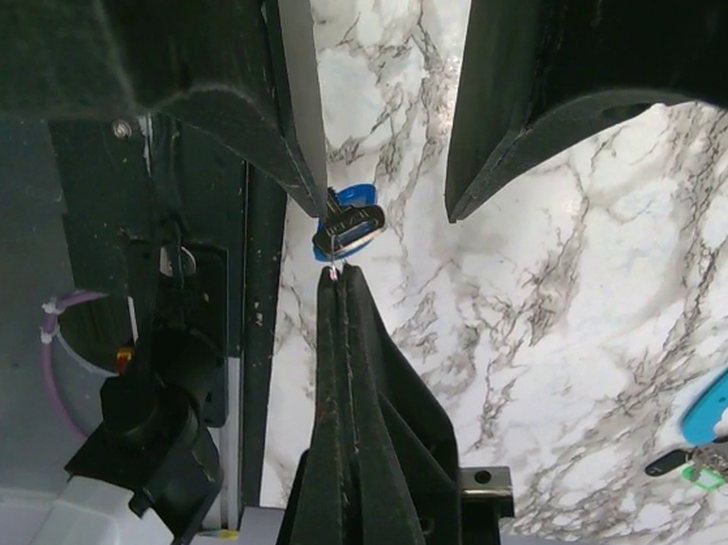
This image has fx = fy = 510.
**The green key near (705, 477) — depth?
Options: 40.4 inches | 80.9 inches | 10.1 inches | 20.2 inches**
20.2 inches

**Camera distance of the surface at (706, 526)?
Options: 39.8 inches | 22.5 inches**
22.5 inches

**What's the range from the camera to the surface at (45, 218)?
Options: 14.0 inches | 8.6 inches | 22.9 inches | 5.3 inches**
14.0 inches

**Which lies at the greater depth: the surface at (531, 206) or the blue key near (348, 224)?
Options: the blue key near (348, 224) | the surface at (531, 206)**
the surface at (531, 206)

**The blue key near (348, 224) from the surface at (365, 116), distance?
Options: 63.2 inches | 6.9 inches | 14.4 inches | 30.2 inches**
6.9 inches

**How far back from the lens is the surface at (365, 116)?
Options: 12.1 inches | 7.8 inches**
12.1 inches

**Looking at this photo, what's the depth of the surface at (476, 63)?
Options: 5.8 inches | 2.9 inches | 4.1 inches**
4.1 inches

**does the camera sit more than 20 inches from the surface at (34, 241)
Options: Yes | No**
No

